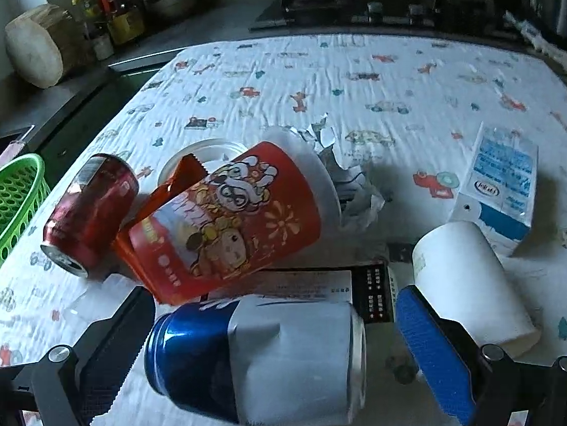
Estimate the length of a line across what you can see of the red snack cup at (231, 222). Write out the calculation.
Real span ≈ 6.3 cm
Edge pixels: (202, 180), (262, 267)
Span in the image = √((262 − 202)² + (267 − 180)²) = 106 px
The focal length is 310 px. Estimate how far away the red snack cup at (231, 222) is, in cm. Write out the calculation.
Distance = focal length × real span ÷ span in the image = 310 × 6.3 ÷ 106 = 18.4 cm
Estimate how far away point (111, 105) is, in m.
0.813
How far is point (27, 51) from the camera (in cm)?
71.1
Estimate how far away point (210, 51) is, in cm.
58.5
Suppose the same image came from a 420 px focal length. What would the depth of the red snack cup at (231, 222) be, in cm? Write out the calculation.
Distance = focal length × real span ÷ span in the image = 420 × 6.3 ÷ 106 = 25.0 cm
